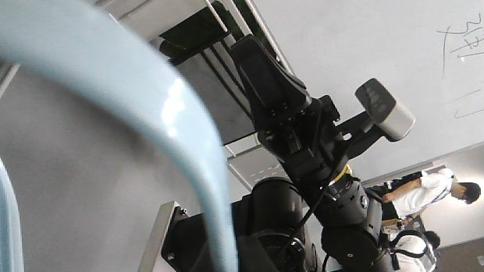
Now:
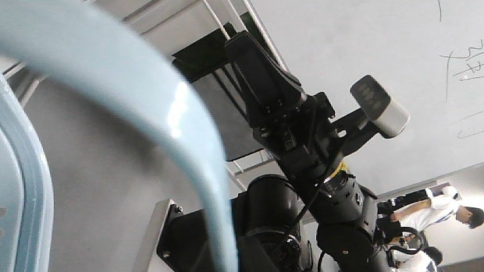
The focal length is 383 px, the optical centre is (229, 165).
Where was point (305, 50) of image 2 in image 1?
[297, 27]
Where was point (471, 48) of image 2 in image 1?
[468, 23]
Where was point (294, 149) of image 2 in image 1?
moved
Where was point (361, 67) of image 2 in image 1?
[355, 46]
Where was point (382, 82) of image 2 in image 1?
[377, 60]
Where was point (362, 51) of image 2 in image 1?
[356, 28]
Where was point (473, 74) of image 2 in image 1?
[471, 50]
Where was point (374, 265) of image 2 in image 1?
moved
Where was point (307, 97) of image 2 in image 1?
moved
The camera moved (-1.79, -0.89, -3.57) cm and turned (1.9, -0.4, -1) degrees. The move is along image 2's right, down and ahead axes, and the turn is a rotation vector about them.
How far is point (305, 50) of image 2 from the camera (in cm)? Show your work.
Match in image 1: (297, 27)
Lens distortion: small
Without the rotation = (297, 27) rotated by (-1.9, 0.4, 1) degrees = (301, 42)
Parallax in y = 42 - 50 = -8 px, too small to triangulate
Estimated depth ≈ 117.3 cm
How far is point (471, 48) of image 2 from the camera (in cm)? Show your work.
Match in image 1: (468, 23)
Lens distortion: small
Without the rotation = (468, 23) rotated by (-1.9, 0.4, 1) degrees = (471, 41)
Parallax in y = 41 - 48 = -7 px, too small to triangulate
Estimated depth ≈ 113.7 cm
